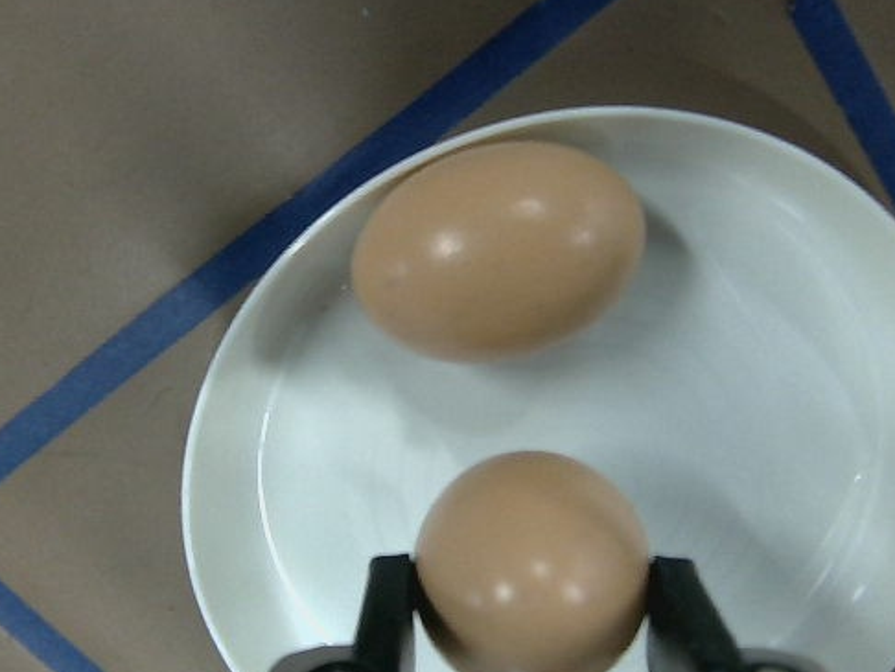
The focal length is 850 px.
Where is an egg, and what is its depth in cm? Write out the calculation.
Pixel: (534, 560)
Edges: (418, 575), (647, 575)
Span in pixels = 647 - 418 = 229 px
Physical span ≈ 3.8 cm
Distance from the camera = focal length · physical span / span in pixels = 850 · 3.8 / 229 = 14.1 cm
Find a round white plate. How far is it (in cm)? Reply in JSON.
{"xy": [776, 391], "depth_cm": 20.5}
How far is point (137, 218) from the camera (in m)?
0.187
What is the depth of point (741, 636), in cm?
22.7
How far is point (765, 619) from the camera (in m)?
0.226
